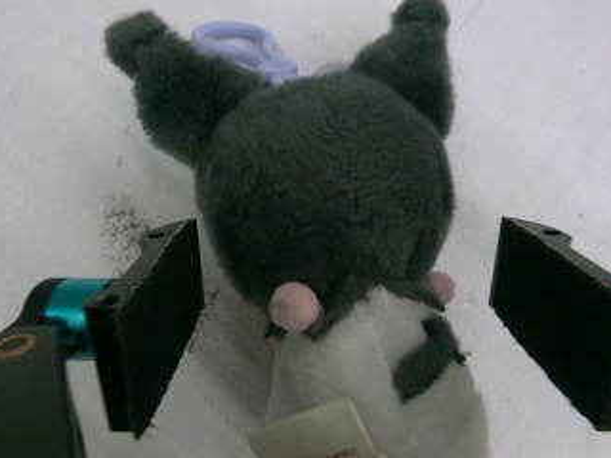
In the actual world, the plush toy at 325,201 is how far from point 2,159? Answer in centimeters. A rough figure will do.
12
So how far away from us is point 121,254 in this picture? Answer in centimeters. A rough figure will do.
13
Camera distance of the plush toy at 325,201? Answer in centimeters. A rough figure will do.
8
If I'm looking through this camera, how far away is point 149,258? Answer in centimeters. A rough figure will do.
8
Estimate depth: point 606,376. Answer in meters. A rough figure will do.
0.07
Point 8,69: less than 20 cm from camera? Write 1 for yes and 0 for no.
1
